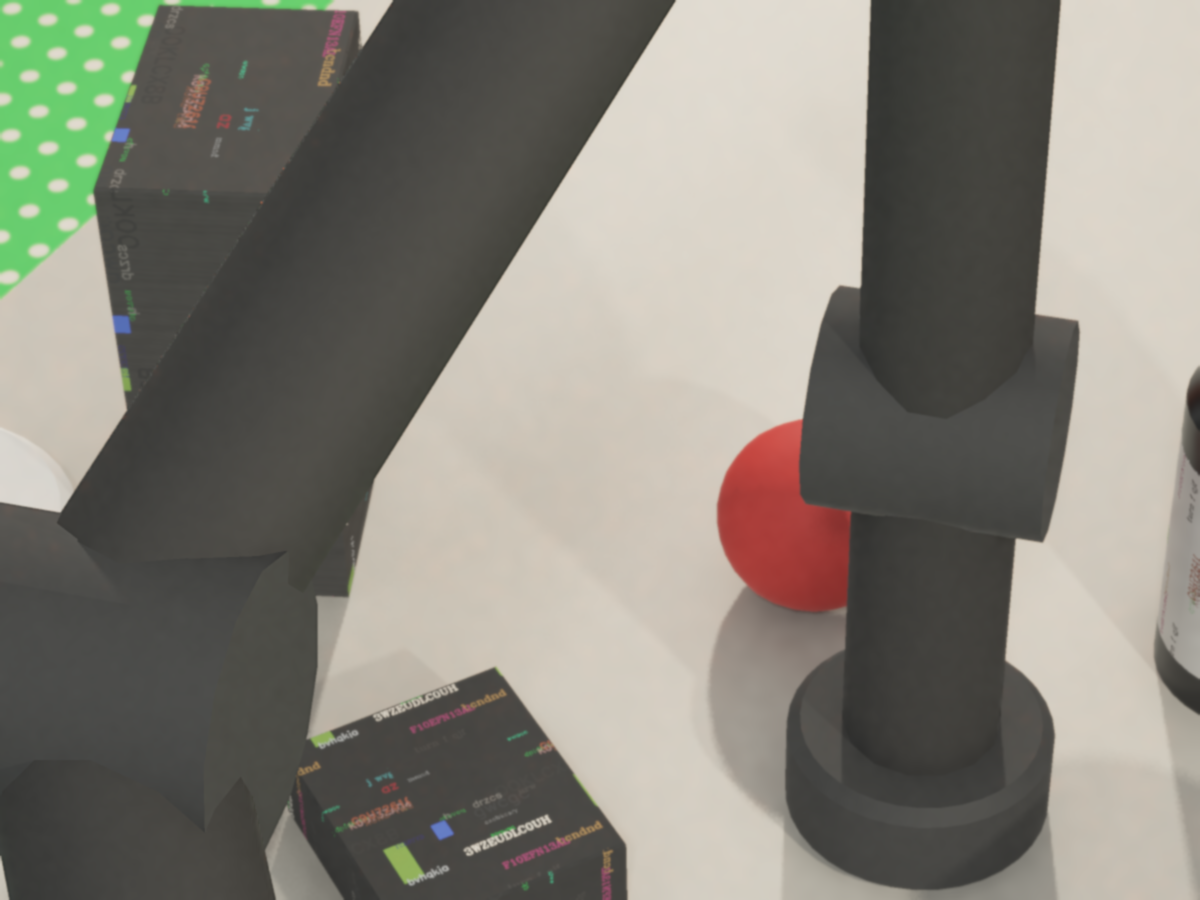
Input: How far away does the spot at pixel (735, 484) sit from the point where this was shot in centimetres?
Output: 100.4
Input: please estimate depth for the spot at pixel (668, 767)
Use centimetres.
Output: 97.6
Input: How do the spot at pixel (174, 716) and the spot at pixel (968, 213) compare, which is closer to the camera?
Output: spot at pixel (174, 716)
Input: Depth of the spot at pixel (203, 505) from the viewer in centimetres?
Output: 57.5
Input: Camera distance of the spot at pixel (186, 194) in centimetres?
Output: 93.3
Input: Need depth of the spot at pixel (177, 680) from the camera. Use centimetres.
Output: 55.7
